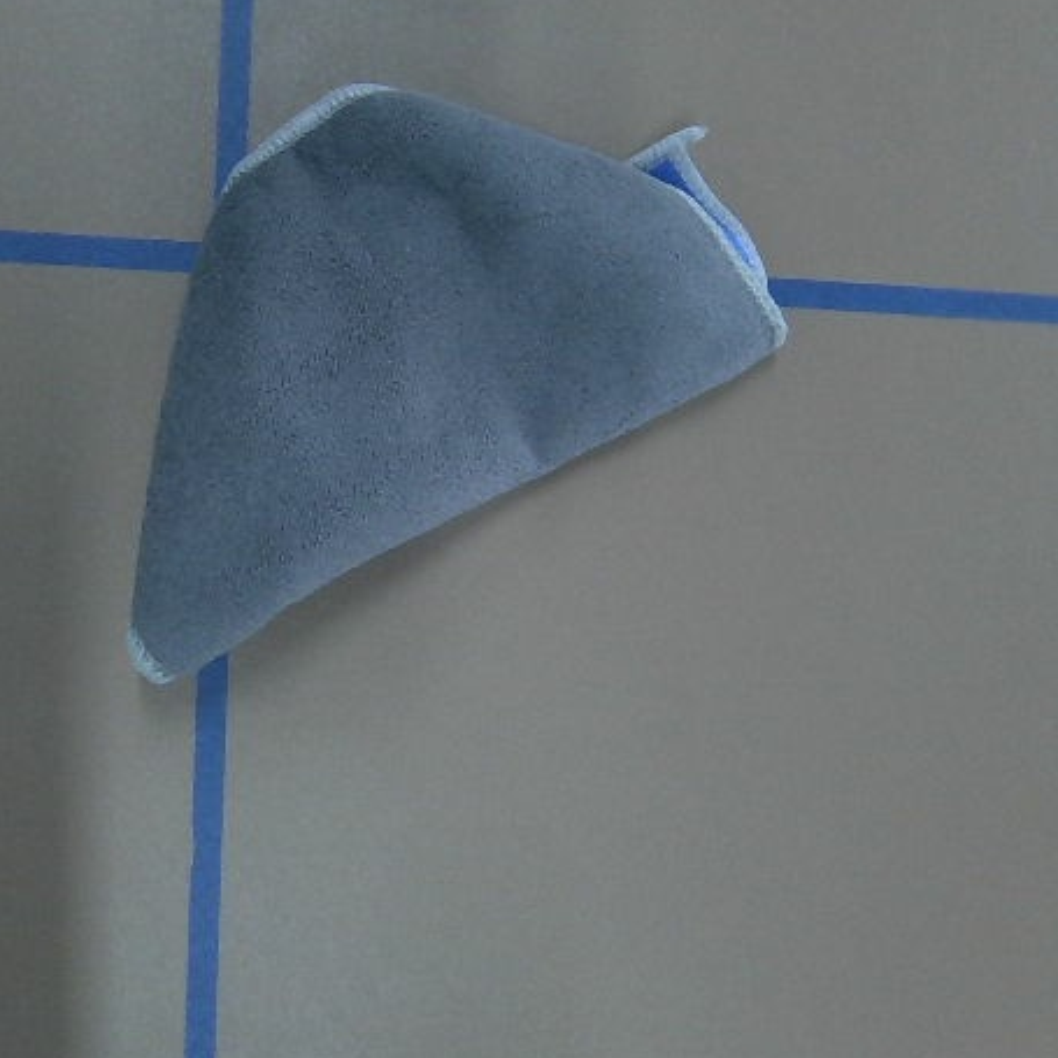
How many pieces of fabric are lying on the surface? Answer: There is one piece of fabric on the surface.
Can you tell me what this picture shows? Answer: A folded grayish-blue cloth lies on a plain gray surface, covering the spot where strips of blue tape appear to cross.
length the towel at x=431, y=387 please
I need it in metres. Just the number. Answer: 0.21
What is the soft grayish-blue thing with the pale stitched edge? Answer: It looks like a folded cleaning cloth.
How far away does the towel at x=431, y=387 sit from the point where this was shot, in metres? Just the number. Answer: 0.35
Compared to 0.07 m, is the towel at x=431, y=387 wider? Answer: Yep
